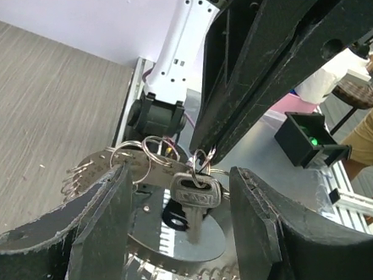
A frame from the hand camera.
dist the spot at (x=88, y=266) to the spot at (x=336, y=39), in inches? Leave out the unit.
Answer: 5.1
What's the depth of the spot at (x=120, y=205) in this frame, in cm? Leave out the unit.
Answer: 11.6
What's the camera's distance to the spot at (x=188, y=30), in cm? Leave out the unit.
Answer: 47.2
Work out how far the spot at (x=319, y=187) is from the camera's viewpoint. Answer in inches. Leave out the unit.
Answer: 30.7
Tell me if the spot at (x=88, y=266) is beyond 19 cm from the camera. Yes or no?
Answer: No.
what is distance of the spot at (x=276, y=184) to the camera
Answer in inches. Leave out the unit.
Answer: 28.5
